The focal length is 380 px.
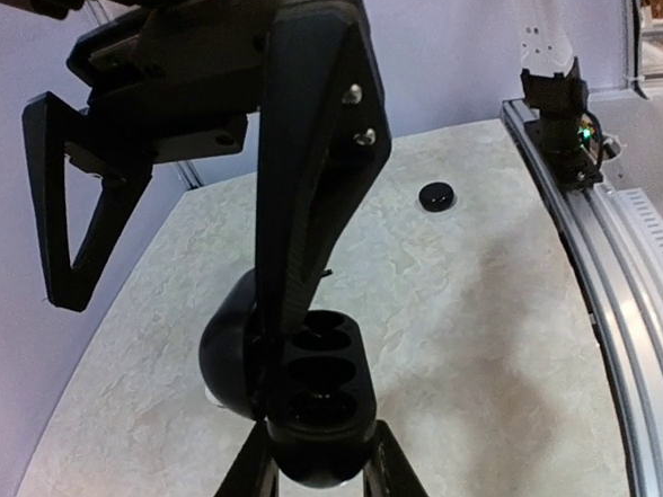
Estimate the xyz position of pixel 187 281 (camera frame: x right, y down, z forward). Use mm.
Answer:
(-228, 53, 580)

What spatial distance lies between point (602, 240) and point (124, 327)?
682 mm

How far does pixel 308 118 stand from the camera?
78mm

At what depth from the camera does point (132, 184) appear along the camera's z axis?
0.488ft

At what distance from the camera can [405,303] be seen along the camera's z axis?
0.407m

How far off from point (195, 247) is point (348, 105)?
1.972 feet

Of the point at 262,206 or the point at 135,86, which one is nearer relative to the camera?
the point at 262,206

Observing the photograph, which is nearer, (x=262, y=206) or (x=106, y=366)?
(x=262, y=206)

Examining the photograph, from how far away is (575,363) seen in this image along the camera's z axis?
0.285 m

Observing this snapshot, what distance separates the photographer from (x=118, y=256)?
0.653 m

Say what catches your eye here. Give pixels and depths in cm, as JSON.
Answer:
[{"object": "open case", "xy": [323, 370], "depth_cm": 9.5}]

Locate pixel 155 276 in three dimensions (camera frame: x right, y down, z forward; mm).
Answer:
(-309, 51, 623)

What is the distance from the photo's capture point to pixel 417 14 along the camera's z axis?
22.98 inches

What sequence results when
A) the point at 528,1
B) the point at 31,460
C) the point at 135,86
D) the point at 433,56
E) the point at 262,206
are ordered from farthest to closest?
the point at 433,56 > the point at 31,460 > the point at 528,1 > the point at 135,86 > the point at 262,206

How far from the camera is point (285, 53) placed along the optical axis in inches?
3.05

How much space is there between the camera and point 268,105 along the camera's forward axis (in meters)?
0.080

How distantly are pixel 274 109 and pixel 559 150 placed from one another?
53.3 centimetres

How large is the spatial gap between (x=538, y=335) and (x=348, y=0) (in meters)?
0.340
